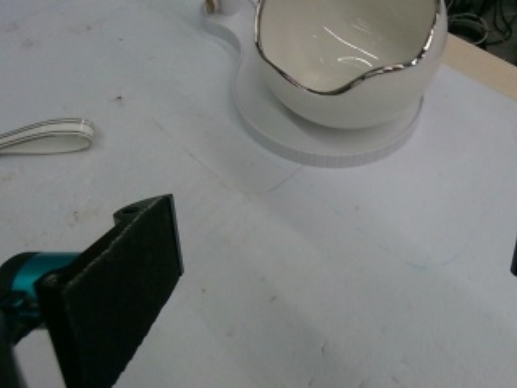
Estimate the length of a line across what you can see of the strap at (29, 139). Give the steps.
Physical span ≈ 2.2 cm
Endpoints: (29, 126), (31, 155)
Apparent span = √((31 − 29)² + (155 − 126)²) = 29 px
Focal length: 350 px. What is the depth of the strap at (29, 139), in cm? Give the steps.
Depth = focal length × physical span / apparent span = 350 × 2.2 / 29 = 26.6 cm
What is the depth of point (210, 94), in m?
0.311
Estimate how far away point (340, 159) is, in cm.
26.8
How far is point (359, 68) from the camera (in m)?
0.307
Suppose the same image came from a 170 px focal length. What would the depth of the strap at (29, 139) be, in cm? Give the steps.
Depth = focal length × physical span / apparent span = 170 × 2.2 / 29 = 12.9 cm
